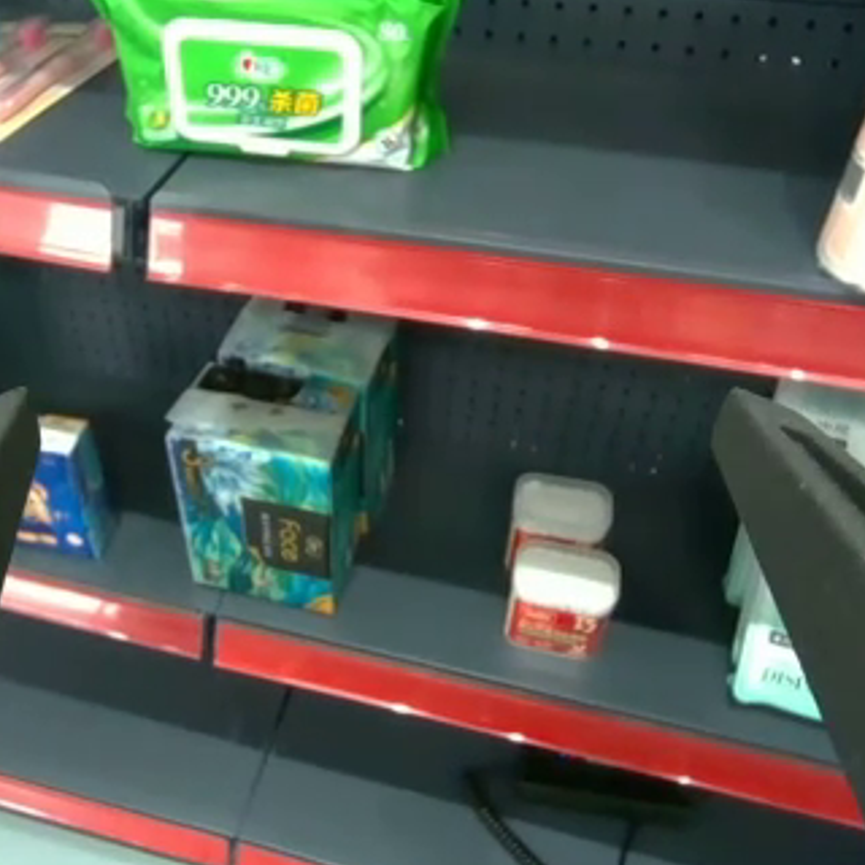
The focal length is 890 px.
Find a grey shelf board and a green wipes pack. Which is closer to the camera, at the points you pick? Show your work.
Grey shelf board: pixel (85, 698), depth ≈ 107.9 cm
Green wipes pack: pixel (277, 50), depth ≈ 49.1 cm
Depths: 49.1 < 107.9
Answer: green wipes pack
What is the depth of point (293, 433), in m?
0.664
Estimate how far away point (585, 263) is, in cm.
45.9
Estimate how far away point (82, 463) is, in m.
0.758
